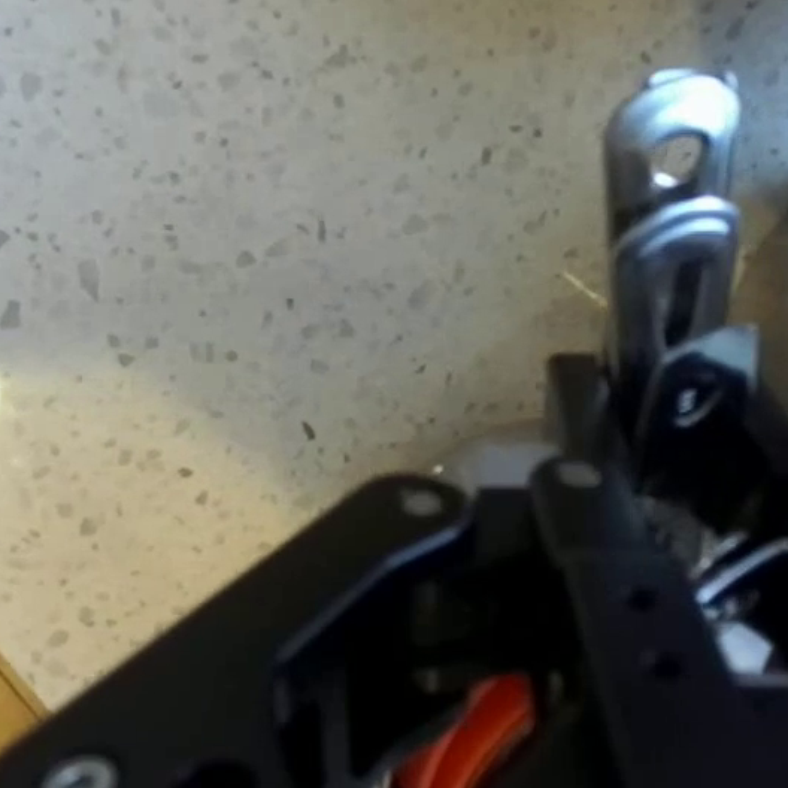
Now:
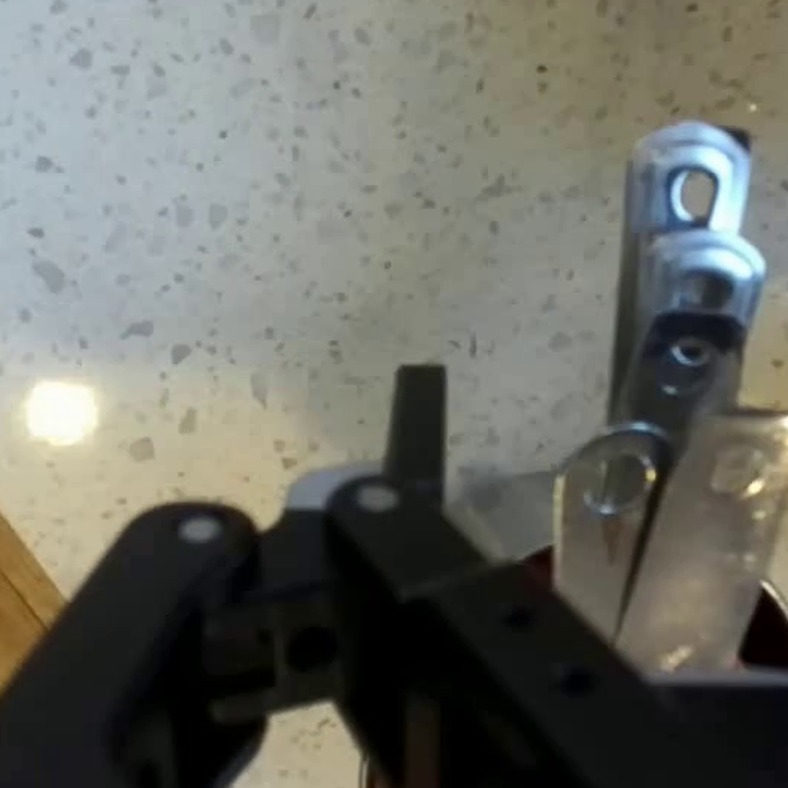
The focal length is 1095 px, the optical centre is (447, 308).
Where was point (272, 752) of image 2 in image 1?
hidden
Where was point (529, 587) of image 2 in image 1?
on the gripper
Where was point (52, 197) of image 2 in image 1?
out of view
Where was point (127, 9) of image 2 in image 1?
out of view
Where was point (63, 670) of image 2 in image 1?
on the gripper
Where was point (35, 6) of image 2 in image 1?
out of view
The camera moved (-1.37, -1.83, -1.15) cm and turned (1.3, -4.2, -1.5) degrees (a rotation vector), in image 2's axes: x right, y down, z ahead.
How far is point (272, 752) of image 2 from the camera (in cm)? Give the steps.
In image 1: hidden, so can't triangulate
Estimated depth ≈ 23.2 cm
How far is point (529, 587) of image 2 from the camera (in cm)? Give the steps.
In image 1: it moves with the camera, so can't triangulate
Estimated depth ≈ 9.8 cm
